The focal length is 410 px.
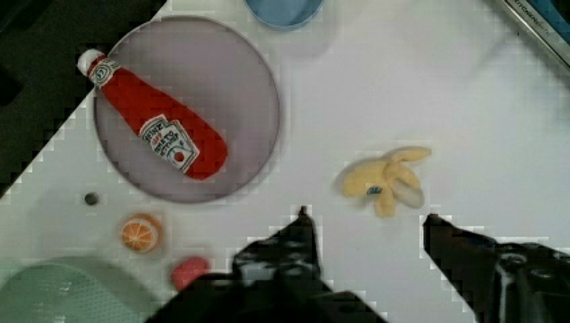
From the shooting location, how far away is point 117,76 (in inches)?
20.83

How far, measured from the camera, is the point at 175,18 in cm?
56.2

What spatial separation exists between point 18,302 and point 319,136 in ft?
1.482

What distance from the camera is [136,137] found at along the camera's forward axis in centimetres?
56.9

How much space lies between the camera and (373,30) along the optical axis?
22.80 inches

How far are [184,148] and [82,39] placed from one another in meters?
0.890

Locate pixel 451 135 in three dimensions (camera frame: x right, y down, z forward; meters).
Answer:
(0.221, -0.030, 0.576)

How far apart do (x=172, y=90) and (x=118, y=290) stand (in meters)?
0.275

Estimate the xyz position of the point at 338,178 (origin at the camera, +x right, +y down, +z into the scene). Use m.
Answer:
(0.065, 0.029, 0.571)

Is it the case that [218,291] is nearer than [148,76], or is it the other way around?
[218,291]

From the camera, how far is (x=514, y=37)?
0.583 m

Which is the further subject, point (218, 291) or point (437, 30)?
point (437, 30)

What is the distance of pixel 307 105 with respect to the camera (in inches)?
22.64

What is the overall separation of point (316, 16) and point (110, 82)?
287 millimetres

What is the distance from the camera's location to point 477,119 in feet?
1.893

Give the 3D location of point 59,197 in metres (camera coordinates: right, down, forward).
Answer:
(-0.313, 0.054, 0.565)

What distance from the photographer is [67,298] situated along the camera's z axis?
54.9 centimetres

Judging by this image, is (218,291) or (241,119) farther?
(241,119)

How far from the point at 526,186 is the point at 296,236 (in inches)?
21.45

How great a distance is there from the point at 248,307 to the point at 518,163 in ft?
1.887

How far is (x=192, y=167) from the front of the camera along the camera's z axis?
20.77 inches
